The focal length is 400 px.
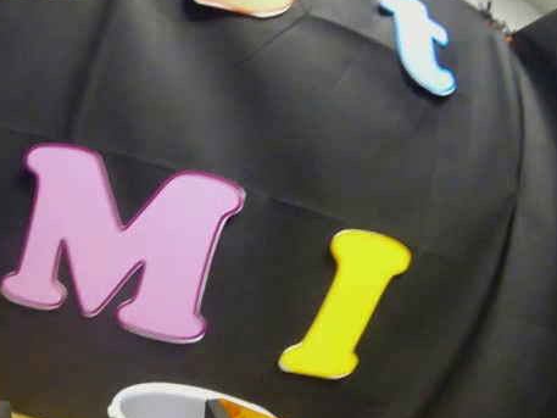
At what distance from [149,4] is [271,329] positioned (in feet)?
2.19

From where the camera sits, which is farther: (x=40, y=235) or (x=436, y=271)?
(x=436, y=271)

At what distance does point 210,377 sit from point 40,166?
1.619 feet

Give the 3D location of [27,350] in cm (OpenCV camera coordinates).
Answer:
(-40.2, 27.6, 51.1)

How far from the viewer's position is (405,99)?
2.338 ft

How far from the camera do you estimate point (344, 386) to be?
0.68m

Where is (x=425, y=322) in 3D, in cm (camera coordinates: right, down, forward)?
(32.3, 23.8, 73.0)

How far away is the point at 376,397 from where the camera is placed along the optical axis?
0.70m

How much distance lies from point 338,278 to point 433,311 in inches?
10.01

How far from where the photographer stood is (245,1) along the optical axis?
24.70 inches

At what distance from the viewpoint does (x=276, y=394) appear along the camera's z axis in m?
0.64

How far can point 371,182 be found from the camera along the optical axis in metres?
0.68

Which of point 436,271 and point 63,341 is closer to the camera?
point 63,341

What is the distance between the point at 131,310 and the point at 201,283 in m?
0.12

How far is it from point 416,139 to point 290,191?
0.967 feet

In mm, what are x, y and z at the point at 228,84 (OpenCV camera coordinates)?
(-67, -229, 611)

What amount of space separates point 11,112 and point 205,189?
0.35 m

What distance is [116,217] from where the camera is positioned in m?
0.56

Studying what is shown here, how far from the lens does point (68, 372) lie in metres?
0.53

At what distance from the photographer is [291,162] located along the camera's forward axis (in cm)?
63.9
